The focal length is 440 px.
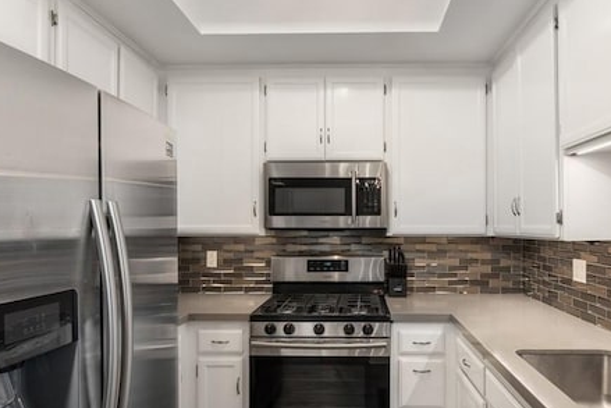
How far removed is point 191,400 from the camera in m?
2.38

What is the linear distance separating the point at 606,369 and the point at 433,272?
141cm

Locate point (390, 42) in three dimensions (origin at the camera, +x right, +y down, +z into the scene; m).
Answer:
(0.46, -0.86, 2.36)

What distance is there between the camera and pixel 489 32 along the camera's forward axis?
218 centimetres

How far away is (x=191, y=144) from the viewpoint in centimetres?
280

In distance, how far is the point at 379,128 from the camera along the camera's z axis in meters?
2.67

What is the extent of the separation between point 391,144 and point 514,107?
739mm

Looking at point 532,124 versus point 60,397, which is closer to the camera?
point 60,397

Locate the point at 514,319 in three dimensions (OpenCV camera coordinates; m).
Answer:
(1.00, 0.55, 1.98)

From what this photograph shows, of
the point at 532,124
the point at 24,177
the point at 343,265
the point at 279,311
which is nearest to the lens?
the point at 24,177

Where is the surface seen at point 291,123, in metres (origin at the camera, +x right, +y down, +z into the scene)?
(-0.07, -0.49, 2.73)

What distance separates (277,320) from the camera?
7.55ft

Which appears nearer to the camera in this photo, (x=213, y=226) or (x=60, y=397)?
(x=60, y=397)

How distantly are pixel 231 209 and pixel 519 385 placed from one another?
1933 mm

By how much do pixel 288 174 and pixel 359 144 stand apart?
47 centimetres

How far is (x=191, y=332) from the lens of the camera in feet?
7.91

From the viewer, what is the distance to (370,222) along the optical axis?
2582mm

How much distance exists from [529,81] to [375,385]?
5.51 feet

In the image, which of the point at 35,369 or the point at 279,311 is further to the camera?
the point at 279,311

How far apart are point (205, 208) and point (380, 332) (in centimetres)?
129

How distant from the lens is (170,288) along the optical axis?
5.23 ft

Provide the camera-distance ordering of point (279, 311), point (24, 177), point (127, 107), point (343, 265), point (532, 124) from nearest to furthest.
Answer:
point (24, 177) < point (127, 107) < point (532, 124) < point (279, 311) < point (343, 265)

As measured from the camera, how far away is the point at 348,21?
2.32 meters
